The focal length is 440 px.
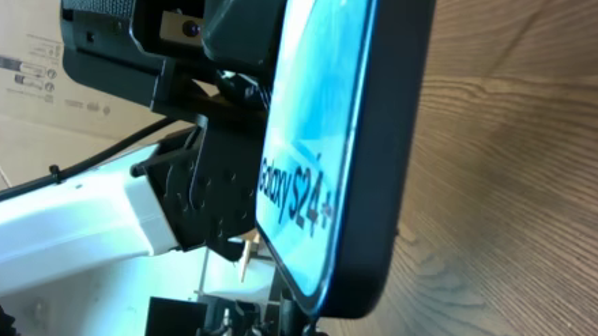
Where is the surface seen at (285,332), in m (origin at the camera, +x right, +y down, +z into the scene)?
(-0.003, 0.032, 0.085)

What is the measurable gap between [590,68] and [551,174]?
0.066 m

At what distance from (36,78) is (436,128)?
0.750 m

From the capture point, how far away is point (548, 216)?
26.7cm

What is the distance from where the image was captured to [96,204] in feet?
0.807

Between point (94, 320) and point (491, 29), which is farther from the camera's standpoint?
point (94, 320)

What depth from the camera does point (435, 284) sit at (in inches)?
14.94

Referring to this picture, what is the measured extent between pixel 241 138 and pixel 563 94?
204 millimetres

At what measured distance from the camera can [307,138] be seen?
0.229 ft

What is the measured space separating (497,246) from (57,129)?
82.5cm

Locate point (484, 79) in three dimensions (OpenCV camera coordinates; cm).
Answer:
(15.6, -7.4, 37.3)

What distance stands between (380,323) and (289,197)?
1.449ft

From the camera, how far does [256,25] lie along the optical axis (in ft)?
0.415

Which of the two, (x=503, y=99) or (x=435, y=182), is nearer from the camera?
(x=503, y=99)

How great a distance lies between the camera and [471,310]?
322mm

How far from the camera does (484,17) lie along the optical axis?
395 millimetres

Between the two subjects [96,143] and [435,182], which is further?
[96,143]

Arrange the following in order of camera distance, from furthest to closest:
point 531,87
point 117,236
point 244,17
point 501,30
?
point 501,30 > point 531,87 > point 117,236 > point 244,17

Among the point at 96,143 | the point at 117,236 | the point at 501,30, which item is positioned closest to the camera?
the point at 117,236

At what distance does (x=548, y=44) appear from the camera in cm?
30.3

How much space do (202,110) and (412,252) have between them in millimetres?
282

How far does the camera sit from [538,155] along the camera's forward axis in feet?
0.943

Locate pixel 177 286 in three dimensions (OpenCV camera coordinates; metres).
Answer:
(-1.171, 1.148, 4.228)
